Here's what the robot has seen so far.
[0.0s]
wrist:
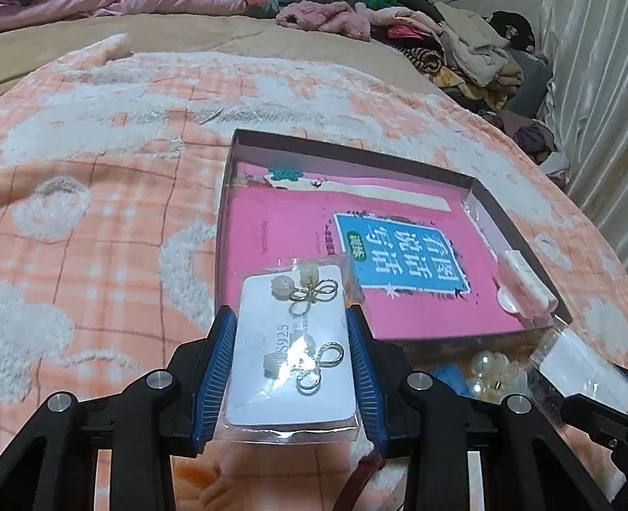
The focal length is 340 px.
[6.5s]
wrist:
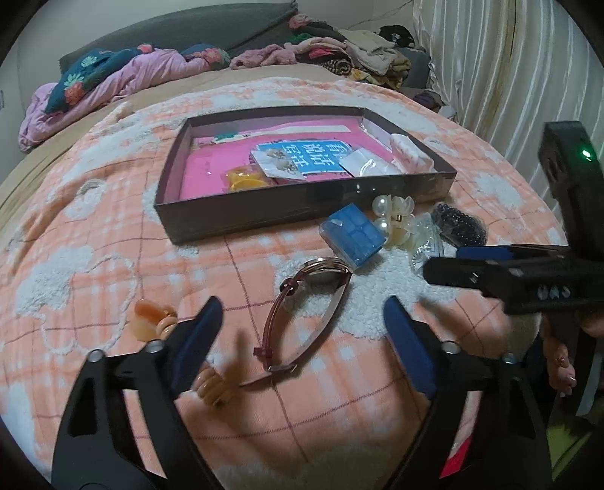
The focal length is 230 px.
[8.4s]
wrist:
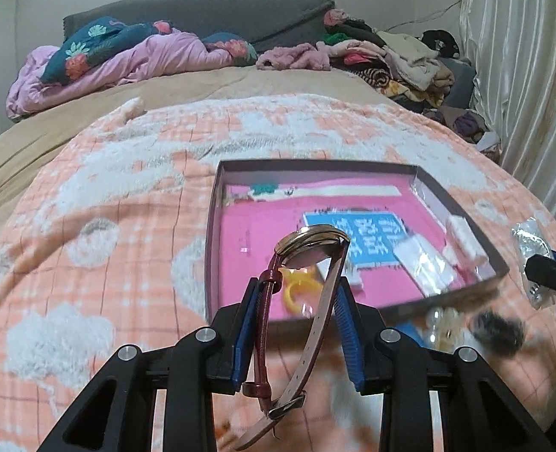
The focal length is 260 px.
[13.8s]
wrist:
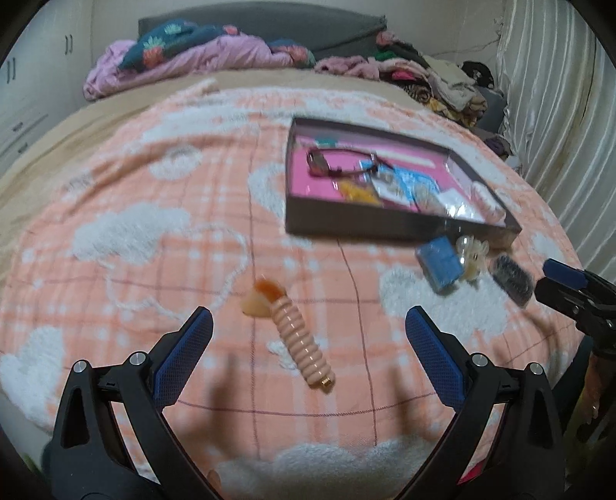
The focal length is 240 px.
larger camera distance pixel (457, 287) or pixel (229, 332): pixel (457, 287)
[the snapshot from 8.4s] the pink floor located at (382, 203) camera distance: 33.8 cm
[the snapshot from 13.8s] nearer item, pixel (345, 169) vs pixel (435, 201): pixel (435, 201)
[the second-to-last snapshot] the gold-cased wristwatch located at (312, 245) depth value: 11.7 cm
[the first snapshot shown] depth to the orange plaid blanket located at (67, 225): 21.6 cm
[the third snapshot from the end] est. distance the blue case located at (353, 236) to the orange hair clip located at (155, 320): 14.7 cm
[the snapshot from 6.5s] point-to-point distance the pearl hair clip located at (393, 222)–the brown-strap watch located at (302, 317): 10.6 cm
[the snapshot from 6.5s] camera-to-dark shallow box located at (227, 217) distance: 16.8 cm
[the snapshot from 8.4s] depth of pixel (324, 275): 21.7 cm
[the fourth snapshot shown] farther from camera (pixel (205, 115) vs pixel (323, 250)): pixel (205, 115)
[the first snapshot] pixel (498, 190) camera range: 48.8 cm
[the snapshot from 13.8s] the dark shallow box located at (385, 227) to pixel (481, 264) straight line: 11.5 cm
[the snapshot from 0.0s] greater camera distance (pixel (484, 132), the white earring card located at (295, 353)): pixel (484, 132)
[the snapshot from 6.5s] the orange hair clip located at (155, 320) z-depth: 11.6 cm
